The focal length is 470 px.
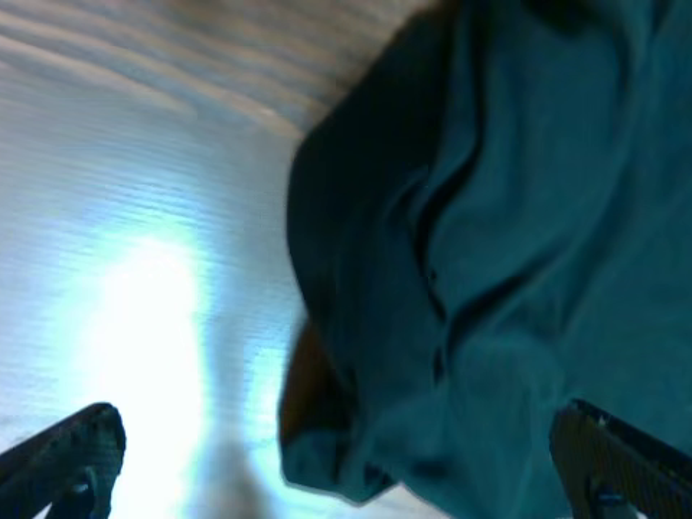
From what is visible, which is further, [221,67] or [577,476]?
[221,67]

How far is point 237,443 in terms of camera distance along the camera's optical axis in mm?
302

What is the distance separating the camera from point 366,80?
0.776 feet

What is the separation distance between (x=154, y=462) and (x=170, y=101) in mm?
218

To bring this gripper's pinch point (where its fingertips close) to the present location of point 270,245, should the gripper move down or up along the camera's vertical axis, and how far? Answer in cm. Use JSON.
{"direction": "up", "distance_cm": 4.1}

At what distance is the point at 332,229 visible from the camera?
0.241 m

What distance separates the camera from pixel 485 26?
21.7 cm

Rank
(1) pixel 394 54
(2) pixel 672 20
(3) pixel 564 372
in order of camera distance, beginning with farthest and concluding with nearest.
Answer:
(3) pixel 564 372 → (2) pixel 672 20 → (1) pixel 394 54

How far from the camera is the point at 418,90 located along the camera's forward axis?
0.228 meters

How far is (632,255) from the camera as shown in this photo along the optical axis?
1.045 ft

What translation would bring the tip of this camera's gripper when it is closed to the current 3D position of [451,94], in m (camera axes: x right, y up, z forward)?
(0.052, 0.110, 0.122)

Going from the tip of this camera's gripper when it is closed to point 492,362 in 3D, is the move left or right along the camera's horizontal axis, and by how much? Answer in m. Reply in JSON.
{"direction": "right", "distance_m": 0.100}

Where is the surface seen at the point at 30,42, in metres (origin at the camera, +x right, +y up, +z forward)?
(-0.136, 0.094, 0.198)

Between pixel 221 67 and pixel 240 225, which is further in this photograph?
pixel 240 225

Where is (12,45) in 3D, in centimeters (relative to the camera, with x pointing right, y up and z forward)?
(-14.3, 9.2, 19.7)

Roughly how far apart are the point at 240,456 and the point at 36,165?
210 millimetres

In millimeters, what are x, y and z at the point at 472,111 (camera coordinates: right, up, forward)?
(59, 69, 218)

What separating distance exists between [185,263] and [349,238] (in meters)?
0.090

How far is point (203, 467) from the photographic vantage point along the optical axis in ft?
0.992

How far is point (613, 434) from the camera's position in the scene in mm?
79

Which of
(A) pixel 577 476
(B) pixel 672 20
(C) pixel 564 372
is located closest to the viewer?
(A) pixel 577 476

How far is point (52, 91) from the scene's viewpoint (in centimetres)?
20.6

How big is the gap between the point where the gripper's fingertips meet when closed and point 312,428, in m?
0.215

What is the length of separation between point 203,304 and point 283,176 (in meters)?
0.084

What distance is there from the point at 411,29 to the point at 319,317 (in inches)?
6.20

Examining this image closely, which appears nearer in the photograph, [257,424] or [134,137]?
[134,137]

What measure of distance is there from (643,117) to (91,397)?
0.363 metres
